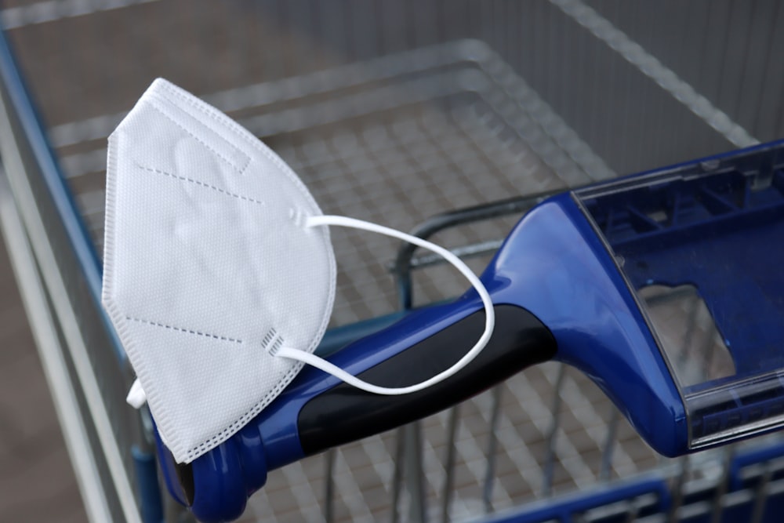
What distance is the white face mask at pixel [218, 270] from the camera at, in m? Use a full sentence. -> Along the camera's viewing axis, the white face mask at pixel [218, 270] is 0.591m out.
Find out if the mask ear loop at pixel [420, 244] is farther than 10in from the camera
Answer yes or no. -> Yes.
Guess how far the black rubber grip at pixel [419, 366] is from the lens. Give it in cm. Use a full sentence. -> Looking through the camera, the black rubber grip at pixel [419, 366] is about 59.2cm away.
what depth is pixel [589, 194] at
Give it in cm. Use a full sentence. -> From the viewpoint of this photo, pixel [589, 194] is 63.6cm away.
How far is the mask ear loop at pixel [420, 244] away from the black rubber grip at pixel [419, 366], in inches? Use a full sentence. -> As the crow flies, the mask ear loop at pixel [420, 244] to the black rubber grip at pixel [419, 366] is 2.7in.
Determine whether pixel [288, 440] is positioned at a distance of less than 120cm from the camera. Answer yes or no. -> Yes.
